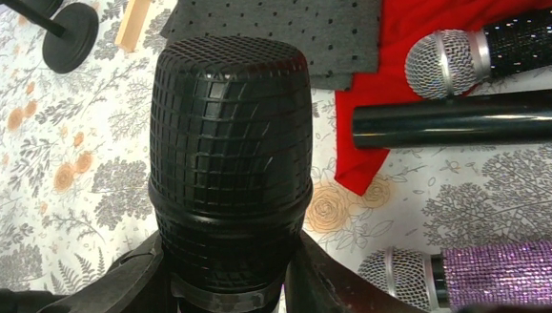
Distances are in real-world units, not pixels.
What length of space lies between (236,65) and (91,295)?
5.6 cm

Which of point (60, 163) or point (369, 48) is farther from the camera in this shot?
point (60, 163)

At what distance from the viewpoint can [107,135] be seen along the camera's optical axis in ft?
1.670

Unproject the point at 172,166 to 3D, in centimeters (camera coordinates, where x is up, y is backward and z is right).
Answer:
(-0.2, -9.3, -2.4)

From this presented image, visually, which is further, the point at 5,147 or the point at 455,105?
the point at 5,147

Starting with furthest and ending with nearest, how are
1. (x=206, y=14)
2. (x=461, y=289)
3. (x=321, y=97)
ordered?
(x=206, y=14), (x=321, y=97), (x=461, y=289)

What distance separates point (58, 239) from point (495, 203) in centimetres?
48.0

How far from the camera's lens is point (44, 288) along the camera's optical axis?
19.09 inches

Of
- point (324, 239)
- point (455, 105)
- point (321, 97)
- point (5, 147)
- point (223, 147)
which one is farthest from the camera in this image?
point (5, 147)

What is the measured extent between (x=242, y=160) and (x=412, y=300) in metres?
0.223

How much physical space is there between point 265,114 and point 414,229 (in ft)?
0.877

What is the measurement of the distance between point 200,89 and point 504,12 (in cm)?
28.1

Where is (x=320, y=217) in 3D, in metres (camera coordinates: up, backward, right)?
(-0.053, -0.358, 0.038)

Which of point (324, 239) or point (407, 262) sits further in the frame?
point (324, 239)

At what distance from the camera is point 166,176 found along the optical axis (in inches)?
3.76

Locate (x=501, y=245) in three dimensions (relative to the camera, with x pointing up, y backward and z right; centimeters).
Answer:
(-5.7, -27.1, 14.2)

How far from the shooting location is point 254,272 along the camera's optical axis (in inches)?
4.17

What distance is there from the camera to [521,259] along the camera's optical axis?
25.8 cm

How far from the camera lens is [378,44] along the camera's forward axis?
0.368 m

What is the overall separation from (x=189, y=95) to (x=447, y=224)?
10.95 inches

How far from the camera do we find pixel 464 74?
0.988 ft

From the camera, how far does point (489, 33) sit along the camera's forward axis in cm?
29.9

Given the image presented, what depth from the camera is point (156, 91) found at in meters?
0.094
